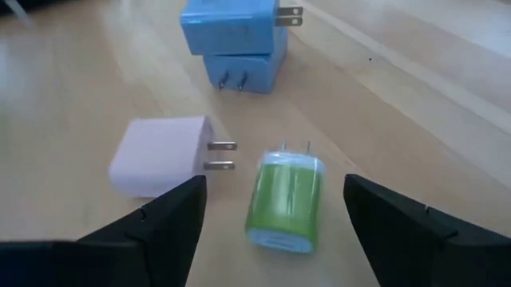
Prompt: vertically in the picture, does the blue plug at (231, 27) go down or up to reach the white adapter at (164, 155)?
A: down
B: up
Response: A

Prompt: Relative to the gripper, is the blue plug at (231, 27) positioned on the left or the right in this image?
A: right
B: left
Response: B

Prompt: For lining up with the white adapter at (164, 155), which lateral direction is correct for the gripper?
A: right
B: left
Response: B

